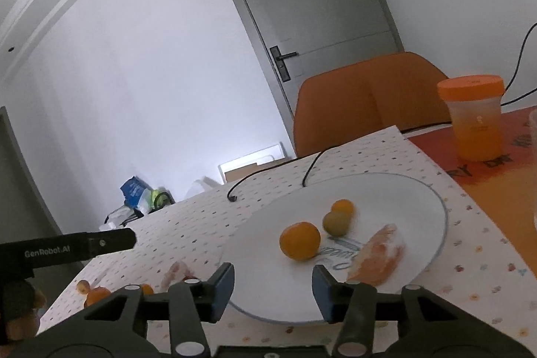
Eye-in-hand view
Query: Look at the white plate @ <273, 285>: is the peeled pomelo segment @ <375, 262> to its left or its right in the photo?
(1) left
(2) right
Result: (2) right
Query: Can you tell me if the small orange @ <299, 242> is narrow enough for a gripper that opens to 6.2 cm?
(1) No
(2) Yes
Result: (2) Yes
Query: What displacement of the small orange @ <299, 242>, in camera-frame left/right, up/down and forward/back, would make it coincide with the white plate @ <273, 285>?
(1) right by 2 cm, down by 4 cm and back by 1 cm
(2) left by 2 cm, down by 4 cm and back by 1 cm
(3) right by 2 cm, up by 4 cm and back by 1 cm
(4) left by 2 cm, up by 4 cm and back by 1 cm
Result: (2) left by 2 cm, down by 4 cm and back by 1 cm
